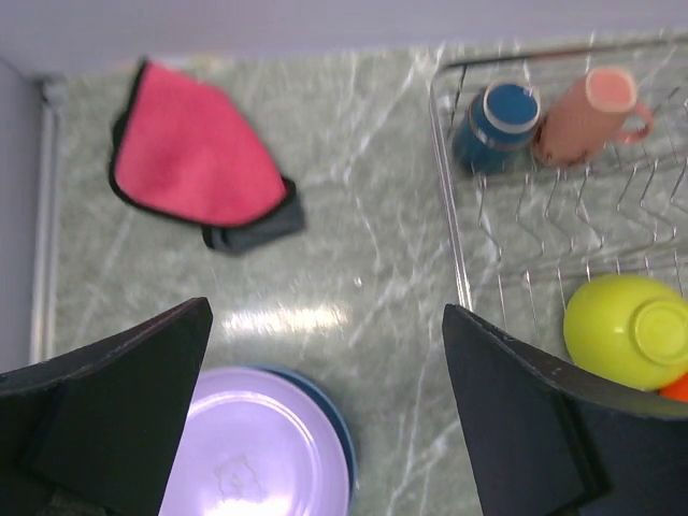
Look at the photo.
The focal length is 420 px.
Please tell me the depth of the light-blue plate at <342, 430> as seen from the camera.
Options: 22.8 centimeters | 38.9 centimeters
38.9 centimeters
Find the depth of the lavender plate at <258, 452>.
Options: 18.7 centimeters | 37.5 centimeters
37.5 centimeters
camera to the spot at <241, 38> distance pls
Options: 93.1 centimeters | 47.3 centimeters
47.3 centimeters
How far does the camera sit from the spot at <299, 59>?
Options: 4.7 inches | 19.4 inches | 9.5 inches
19.4 inches
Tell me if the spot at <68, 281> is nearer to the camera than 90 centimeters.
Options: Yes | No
Yes
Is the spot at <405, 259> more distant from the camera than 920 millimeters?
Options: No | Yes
No
